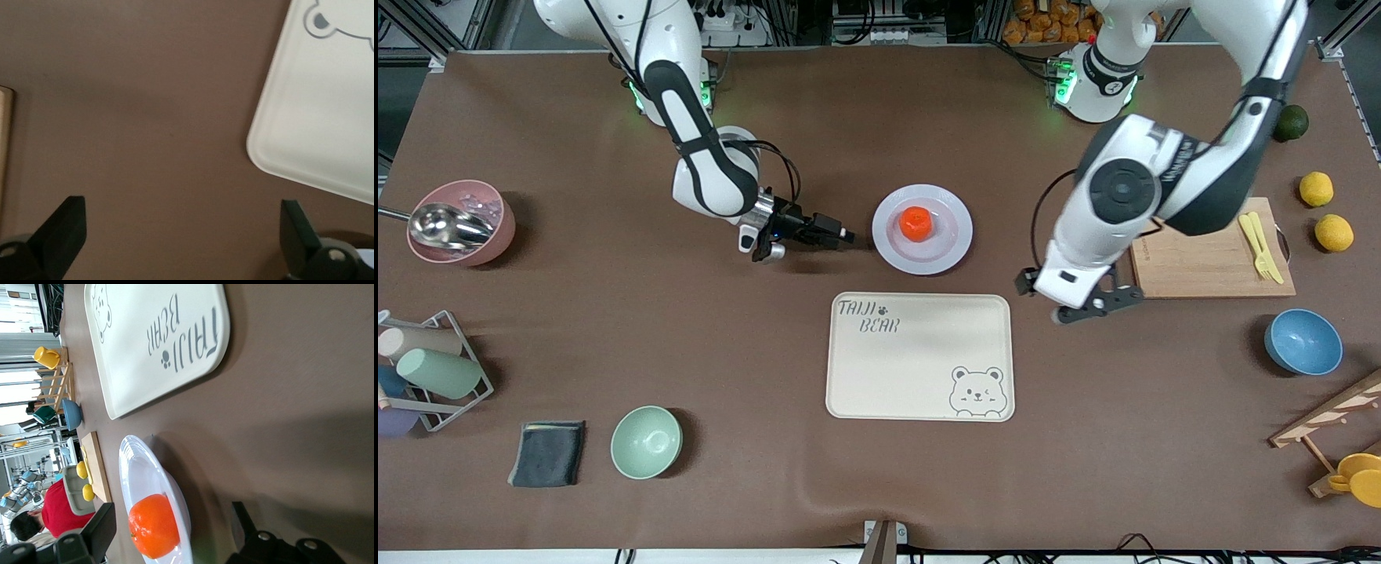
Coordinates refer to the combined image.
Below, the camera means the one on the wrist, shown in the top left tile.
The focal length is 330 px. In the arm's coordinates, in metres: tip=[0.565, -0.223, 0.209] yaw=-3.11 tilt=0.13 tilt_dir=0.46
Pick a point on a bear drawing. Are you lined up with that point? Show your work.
Bear drawing: pixel (361, 12)
Spot straight below the gripper: (218, 120)
Error right in the picture ≈ 0.148 m
Error up in the picture ≈ 0.115 m
Picture right, in the arm's axes = (cos(yaw), sin(yaw)) = (cos(-3.11), sin(-3.11)) = (-1.000, -0.032)
Picture up, in the arm's axes = (-sin(yaw), cos(yaw)) = (0.032, -1.000)
Move = error right × picture right + error up × picture up = 0.148 × (-1.000, -0.032) + 0.115 × (0.032, -1.000) = (-0.144, -0.120) m
Target = tip + move = (0.565, -0.223) + (-0.144, -0.120) = (0.421, -0.343) m
Length of the move = √((-0.144)² + (-0.120)²) = 0.187 m
Lined up (within 0.02 m)? 0.187 ≥ 0.02, so no
